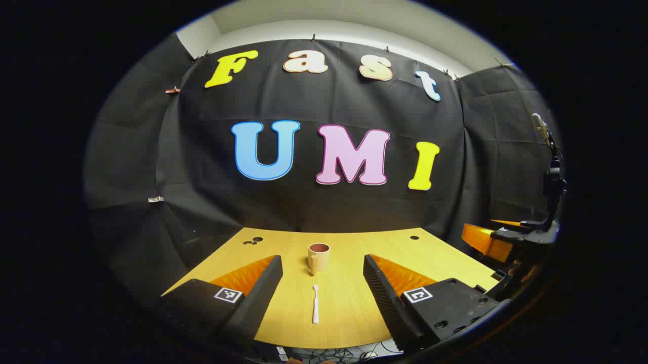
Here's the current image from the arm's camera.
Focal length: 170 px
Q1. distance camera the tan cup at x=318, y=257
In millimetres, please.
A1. 494 millimetres

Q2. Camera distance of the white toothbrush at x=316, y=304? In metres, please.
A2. 0.328 metres

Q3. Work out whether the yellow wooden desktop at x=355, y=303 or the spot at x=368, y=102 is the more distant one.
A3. the spot at x=368, y=102

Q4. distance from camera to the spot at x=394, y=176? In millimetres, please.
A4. 771 millimetres

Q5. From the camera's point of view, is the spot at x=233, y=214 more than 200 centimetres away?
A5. no

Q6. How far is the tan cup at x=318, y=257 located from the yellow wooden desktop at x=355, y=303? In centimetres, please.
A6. 21.9 centimetres

